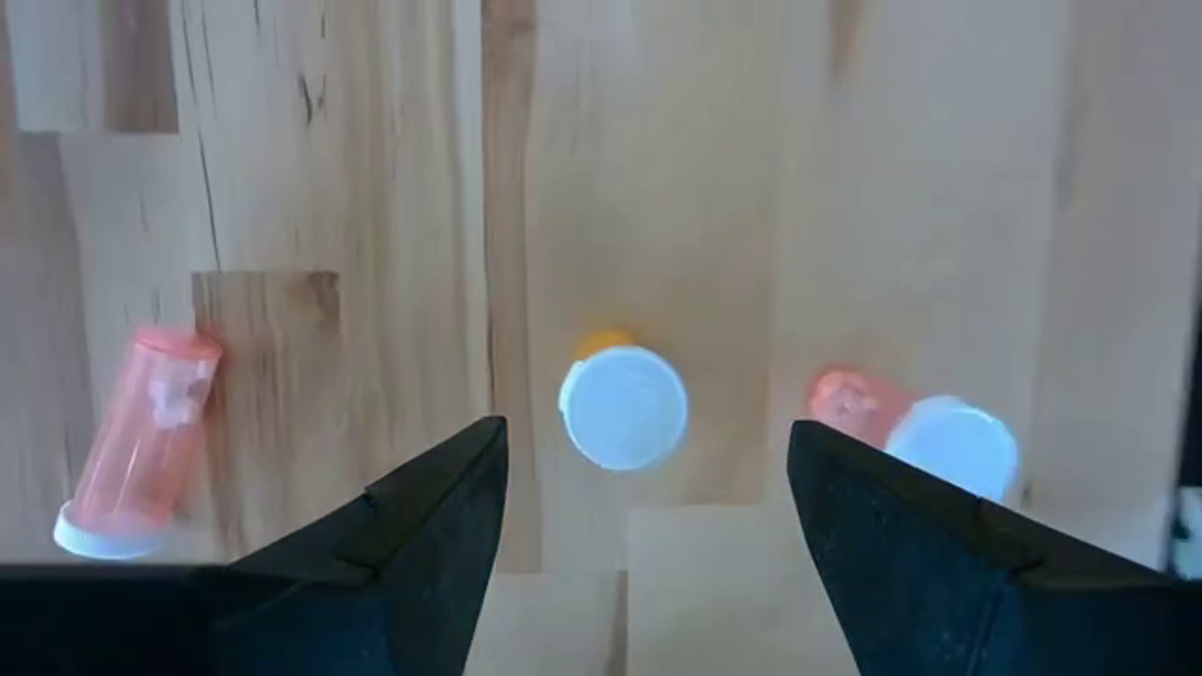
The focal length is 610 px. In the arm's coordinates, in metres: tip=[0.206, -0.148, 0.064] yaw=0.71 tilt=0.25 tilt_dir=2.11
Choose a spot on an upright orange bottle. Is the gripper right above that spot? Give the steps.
Upright orange bottle: at (624, 406)
Spot straight below the gripper: (646, 417)
Error right in the image ~ -0.004 m
Error up in the image ~ 0.003 m
Image right, in the arm's axes = (cos(yaw), sin(yaw)) = (cos(0.71), sin(0.71)) = (0.758, 0.652)
Image up, in the arm's axes = (-sin(yaw), cos(yaw)) = (-0.652, 0.758)
Move = error right * image right + error up * image up = -0.004 * (0.758, 0.652) + 0.003 * (-0.652, 0.758) = (-0.005, 0.000) m
Goal = tip + move = (0.206, -0.148) + (-0.005, 0.000) = (0.201, -0.148) m
Distance to move = sqrt((-0.005)**2 + 0.000**2) = 0.005 m
Lined up (within 0.02 m)? 0.005 < 0.02, so yes
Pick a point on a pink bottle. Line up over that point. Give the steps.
Pink bottle: at (139, 442)
Spot straight below the gripper: (646, 417)
Error right in the image ~ -0.146 m
Error up in the image ~ -0.018 m
Image right, in the arm's axes = (cos(yaw), sin(yaw)) = (cos(0.71), sin(0.71)) = (0.758, 0.652)
Image up, in the arm's axes = (-sin(yaw), cos(yaw)) = (-0.652, 0.758)
Move = error right * image right + error up * image up = -0.146 * (0.758, 0.652) + (-0.018) * (-0.652, 0.758) = (-0.099, -0.109) m
Goal = tip + move = (0.206, -0.148) + (-0.099, -0.109) = (0.107, -0.257) m
Distance to move = sqrt((-0.099)**2 + (-0.109)**2) = 0.147 m
Already lined up (within 0.02 m)? 0.147 >= 0.02, so no
